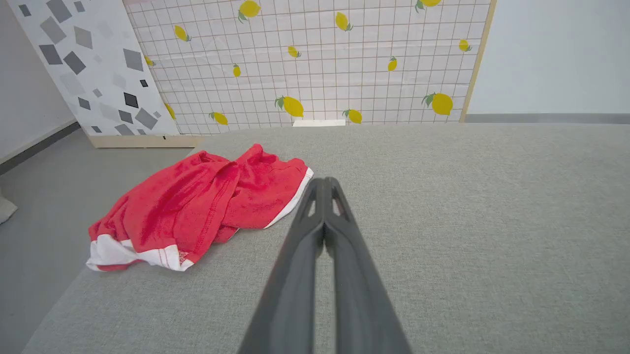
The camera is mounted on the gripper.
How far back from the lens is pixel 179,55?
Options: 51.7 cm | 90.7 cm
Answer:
90.7 cm
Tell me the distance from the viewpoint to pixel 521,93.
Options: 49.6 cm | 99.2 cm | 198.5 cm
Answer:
99.2 cm
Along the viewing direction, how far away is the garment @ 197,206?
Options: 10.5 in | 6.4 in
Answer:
10.5 in
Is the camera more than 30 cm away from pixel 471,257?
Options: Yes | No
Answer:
No
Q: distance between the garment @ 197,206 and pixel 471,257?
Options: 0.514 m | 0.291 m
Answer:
0.291 m
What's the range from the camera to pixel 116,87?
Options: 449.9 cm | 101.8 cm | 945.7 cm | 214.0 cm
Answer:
101.8 cm
